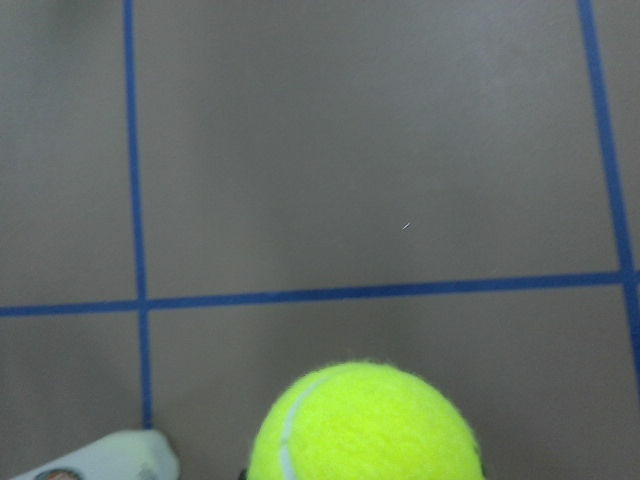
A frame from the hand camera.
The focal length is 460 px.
Behind point (413, 304), at a greater camera distance, sits point (138, 263), by 5.9 centimeters.
In the comparison between point (29, 224) and point (251, 314), the closer to the camera is point (251, 314).
From the viewpoint of this photo, point (323, 400) is 12.7 centimeters away.
The range from the camera to point (62, 108) is 46.2 centimeters.
The image puts point (293, 183) at a depth of 40.1 centimeters.
